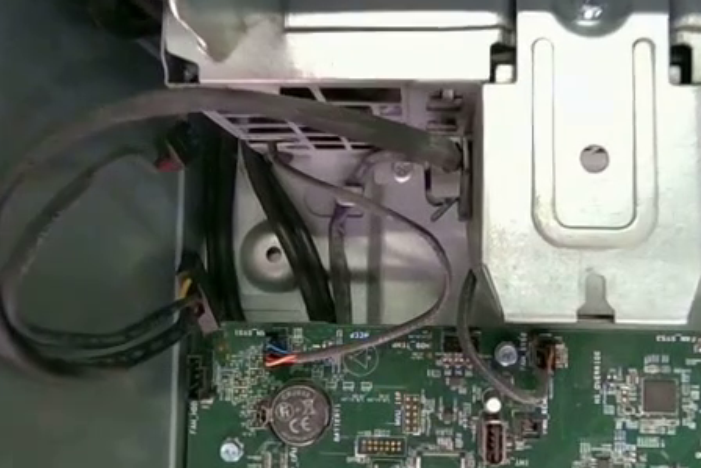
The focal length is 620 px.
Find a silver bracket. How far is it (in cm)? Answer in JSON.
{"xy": [587, 226], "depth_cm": 13.3}
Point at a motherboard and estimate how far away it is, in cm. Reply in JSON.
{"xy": [664, 464], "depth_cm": 20.9}
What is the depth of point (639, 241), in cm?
13.3
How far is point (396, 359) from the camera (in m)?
0.214
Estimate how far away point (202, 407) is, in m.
0.215
